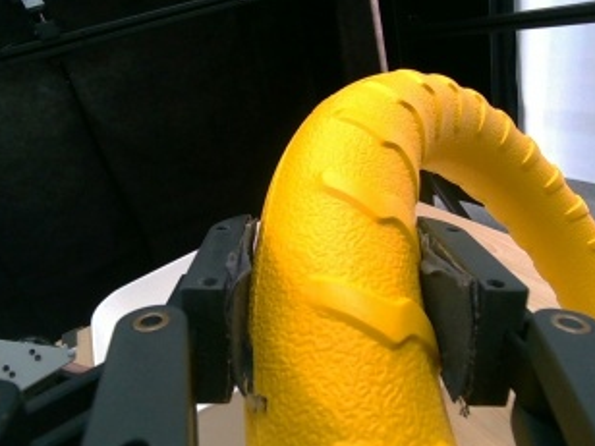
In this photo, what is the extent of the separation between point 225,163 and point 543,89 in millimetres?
1229

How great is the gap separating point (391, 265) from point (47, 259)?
138.7 cm

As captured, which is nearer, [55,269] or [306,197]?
[306,197]

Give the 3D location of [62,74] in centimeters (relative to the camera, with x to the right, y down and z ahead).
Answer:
(-63.1, -40.0, 112.5)

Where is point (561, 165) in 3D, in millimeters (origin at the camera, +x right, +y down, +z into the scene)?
(1056, -232, 1670)

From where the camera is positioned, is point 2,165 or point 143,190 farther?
point 143,190

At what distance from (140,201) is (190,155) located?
0.705ft

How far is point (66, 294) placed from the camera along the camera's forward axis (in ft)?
4.240

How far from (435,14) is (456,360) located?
4.712 ft

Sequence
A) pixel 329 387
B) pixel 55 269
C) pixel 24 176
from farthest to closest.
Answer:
pixel 55 269 > pixel 24 176 > pixel 329 387

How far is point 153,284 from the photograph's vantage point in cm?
38.5

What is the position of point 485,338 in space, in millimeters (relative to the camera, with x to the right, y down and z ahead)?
(32, 20, 72)

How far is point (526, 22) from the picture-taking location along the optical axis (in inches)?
40.79

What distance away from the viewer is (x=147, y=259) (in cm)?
138.4

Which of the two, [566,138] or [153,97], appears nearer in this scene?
[153,97]

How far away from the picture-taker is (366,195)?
0.083m

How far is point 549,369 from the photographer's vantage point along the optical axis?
0.060 m

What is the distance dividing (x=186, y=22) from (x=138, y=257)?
73.2 cm

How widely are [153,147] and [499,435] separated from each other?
1.210 meters

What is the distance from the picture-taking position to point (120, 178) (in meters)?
1.273

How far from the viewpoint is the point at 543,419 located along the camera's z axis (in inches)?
2.52

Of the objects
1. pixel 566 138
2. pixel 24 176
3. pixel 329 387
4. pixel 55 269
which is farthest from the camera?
pixel 566 138

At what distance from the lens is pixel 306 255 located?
0.256ft
